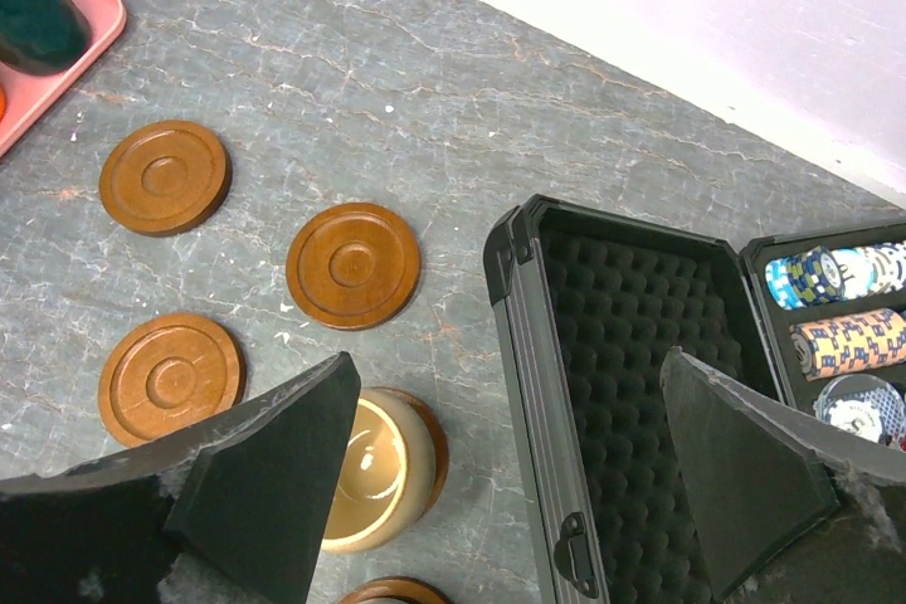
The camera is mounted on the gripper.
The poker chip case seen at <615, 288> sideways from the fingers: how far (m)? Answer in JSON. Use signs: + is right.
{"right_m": 0.063}

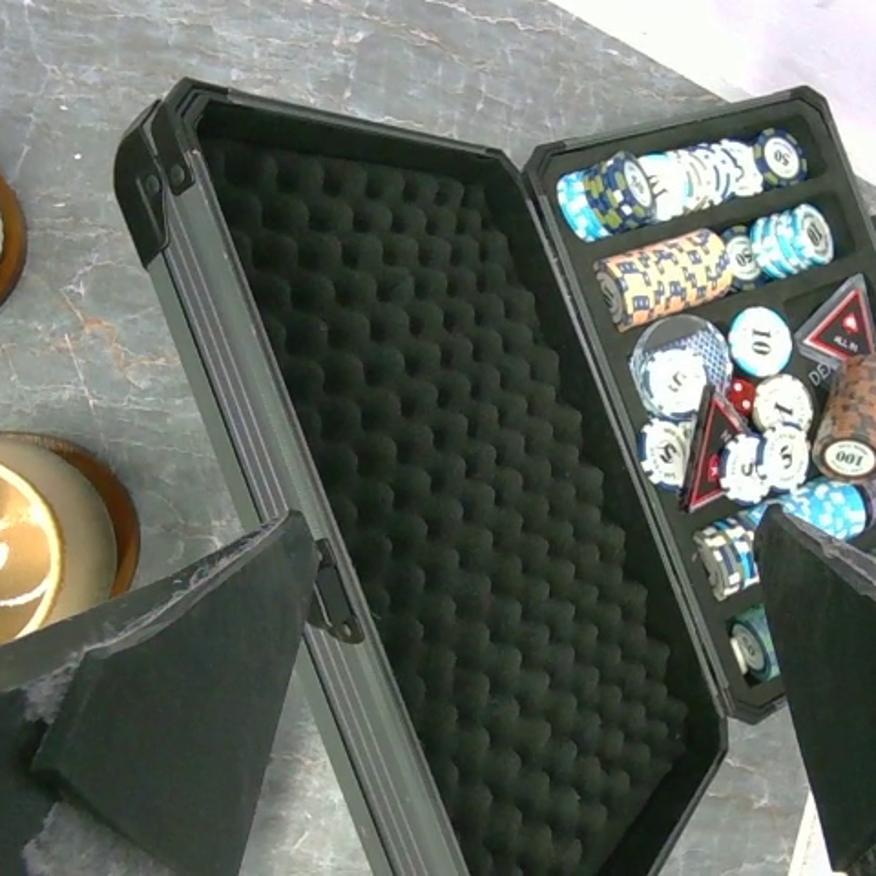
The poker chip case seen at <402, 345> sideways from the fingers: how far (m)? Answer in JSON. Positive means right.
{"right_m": -0.057}

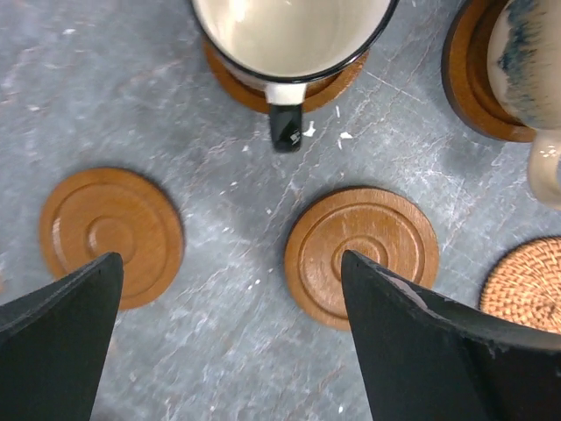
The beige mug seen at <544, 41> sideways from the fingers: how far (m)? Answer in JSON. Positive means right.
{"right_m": 0.146}

